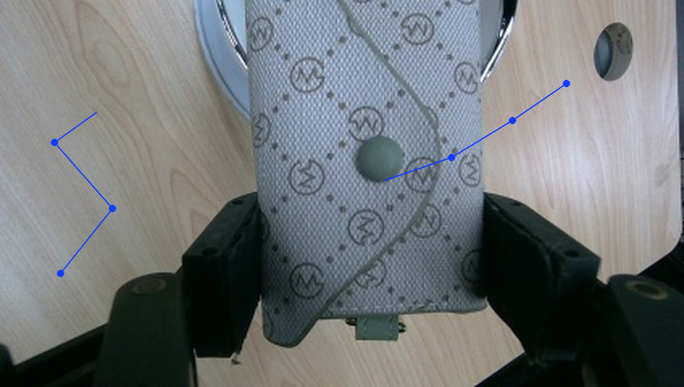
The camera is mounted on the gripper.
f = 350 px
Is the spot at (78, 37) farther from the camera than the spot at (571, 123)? No.
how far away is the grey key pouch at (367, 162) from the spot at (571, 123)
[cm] 31.9 centimetres.
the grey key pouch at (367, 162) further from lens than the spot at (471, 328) No.
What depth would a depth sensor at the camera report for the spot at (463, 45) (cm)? 7.9 centimetres.
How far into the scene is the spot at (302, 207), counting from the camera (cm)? 7.9 centimetres.
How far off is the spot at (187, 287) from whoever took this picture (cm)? 6.7 centimetres.
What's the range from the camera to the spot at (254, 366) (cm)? 25.5 centimetres.
